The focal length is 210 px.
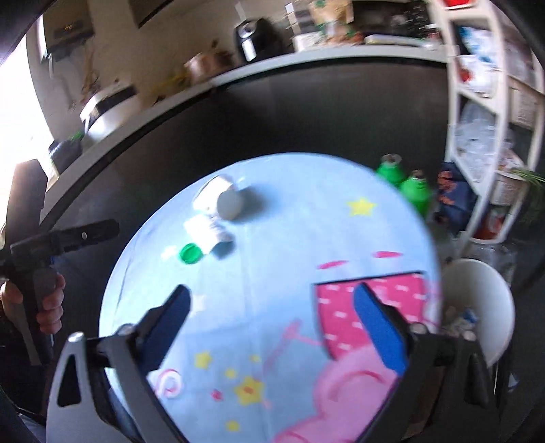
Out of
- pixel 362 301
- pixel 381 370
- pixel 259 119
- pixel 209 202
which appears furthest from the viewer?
pixel 259 119

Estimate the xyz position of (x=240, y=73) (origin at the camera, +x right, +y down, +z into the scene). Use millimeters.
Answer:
(-155, -738, 803)

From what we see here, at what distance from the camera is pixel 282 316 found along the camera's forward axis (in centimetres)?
20.6

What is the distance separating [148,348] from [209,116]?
108.6 cm

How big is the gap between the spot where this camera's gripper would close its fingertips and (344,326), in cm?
10.2

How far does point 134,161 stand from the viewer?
1.938ft

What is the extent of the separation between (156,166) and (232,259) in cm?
62.3

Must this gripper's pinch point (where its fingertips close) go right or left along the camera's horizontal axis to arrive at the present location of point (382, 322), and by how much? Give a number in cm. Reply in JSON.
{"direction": "right", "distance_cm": 4.7}

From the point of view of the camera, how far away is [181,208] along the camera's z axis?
429mm

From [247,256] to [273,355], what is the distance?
137 millimetres

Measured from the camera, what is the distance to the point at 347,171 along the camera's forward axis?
13.62 inches

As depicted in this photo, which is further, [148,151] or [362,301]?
[148,151]

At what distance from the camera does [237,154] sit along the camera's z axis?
1.174 meters

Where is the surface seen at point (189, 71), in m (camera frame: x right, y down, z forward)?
(-0.481, -0.892, 0.889)

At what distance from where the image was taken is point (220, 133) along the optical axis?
1009 mm

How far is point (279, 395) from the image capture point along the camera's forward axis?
145 millimetres

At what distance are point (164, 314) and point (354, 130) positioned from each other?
1038mm

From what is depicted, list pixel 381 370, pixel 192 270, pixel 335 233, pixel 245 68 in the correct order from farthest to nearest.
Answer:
pixel 245 68 → pixel 192 270 → pixel 335 233 → pixel 381 370

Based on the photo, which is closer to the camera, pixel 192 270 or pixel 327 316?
pixel 327 316

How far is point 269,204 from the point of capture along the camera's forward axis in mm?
344

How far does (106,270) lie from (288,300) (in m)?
0.631

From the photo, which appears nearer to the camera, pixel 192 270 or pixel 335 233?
pixel 335 233

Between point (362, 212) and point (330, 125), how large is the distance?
0.794 meters

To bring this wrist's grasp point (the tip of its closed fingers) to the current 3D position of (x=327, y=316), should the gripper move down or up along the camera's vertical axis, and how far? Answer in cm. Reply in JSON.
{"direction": "down", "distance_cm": 5.3}

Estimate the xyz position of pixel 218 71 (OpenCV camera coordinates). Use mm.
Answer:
(-307, -879, 916)

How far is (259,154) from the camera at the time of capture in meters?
1.144

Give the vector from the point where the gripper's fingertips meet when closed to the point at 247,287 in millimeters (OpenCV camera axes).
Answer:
(-32, 37, 114)
